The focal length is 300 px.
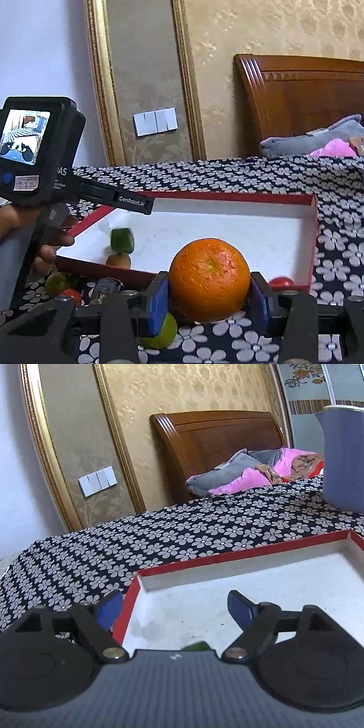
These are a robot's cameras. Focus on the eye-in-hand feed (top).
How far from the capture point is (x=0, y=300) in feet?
0.678

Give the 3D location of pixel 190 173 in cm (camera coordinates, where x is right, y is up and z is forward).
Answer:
(1.9, 2.1, 70.5)

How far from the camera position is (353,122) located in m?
1.407

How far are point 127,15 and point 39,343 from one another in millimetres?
1256

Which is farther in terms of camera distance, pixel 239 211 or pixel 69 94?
pixel 69 94

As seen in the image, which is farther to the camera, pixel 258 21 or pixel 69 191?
pixel 258 21

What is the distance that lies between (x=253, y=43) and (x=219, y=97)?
0.343m

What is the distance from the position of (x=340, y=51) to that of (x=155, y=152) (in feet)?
4.267

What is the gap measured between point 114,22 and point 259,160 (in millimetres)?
836

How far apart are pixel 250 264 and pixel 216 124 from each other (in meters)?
1.081

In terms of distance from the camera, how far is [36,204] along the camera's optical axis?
0.693 ft

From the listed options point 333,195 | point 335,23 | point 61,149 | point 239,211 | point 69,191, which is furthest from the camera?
point 335,23

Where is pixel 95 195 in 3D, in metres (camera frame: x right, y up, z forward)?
(-0.077, -0.010, 0.258)

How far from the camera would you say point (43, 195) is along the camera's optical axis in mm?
207

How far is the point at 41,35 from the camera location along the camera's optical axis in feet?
3.394

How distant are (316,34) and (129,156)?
124.0 cm

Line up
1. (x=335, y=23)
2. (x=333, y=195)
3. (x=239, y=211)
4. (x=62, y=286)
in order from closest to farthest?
1. (x=62, y=286)
2. (x=239, y=211)
3. (x=333, y=195)
4. (x=335, y=23)

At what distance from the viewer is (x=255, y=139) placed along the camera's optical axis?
1.316 m

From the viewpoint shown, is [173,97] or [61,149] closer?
[61,149]

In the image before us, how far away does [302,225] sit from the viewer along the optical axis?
0.370 m

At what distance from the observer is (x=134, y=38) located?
1.107 m

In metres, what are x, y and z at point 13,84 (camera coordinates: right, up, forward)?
(-0.675, 0.398, 1.021)

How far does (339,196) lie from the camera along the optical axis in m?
0.450
